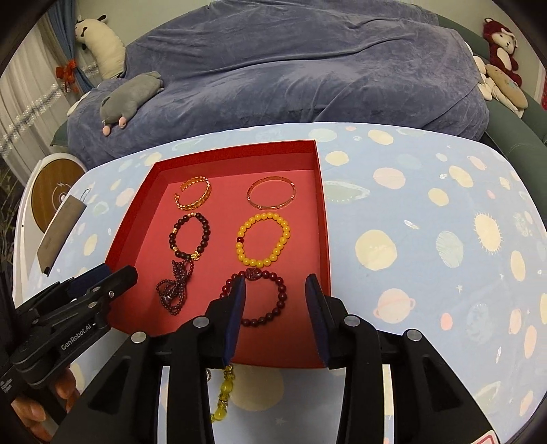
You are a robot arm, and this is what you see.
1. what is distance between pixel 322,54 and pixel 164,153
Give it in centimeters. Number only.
92.6
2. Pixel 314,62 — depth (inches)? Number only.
29.1
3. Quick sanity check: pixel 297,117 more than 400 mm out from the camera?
Yes
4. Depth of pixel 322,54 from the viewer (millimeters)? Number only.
762
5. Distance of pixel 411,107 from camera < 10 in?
No
